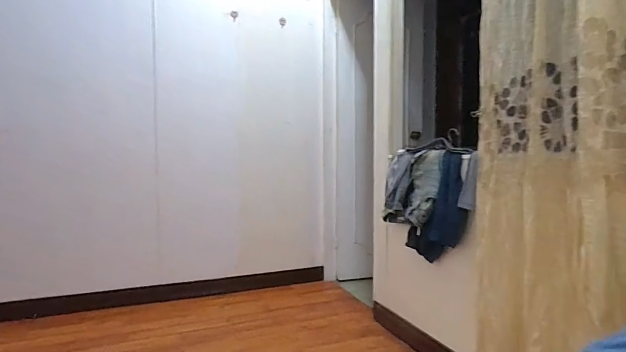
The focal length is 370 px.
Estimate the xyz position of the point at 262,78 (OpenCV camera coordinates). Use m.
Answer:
(-0.311, -0.596, 2.286)

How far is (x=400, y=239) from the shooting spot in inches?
63.22

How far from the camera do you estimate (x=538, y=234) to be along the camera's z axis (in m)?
0.978

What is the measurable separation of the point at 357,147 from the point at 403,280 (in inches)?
38.50

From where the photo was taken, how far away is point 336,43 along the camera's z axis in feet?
7.472

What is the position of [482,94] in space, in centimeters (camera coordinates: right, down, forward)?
(51.5, -24.8, 113.5)

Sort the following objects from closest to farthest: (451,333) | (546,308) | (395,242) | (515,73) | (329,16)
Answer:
(546,308)
(515,73)
(451,333)
(395,242)
(329,16)

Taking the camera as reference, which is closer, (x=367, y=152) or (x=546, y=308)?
(x=546, y=308)

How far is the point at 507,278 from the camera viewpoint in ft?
3.508

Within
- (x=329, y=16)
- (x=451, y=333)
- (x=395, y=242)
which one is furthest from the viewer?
(x=329, y=16)

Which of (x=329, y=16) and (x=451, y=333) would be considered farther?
(x=329, y=16)

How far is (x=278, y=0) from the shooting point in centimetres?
221.4

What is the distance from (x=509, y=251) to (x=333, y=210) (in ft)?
4.297

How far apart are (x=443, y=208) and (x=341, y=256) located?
107.3cm

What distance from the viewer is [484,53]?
3.659 ft

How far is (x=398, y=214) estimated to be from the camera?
1494mm

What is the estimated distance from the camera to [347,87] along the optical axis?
2304mm

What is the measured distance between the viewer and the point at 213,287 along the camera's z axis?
217.6 centimetres

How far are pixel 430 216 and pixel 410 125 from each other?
1187 millimetres

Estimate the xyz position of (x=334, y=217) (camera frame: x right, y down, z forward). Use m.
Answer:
(0.133, 0.258, 2.308)

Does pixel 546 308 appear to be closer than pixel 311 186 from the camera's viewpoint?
Yes

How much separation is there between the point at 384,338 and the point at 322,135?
1.218m

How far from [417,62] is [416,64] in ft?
0.048
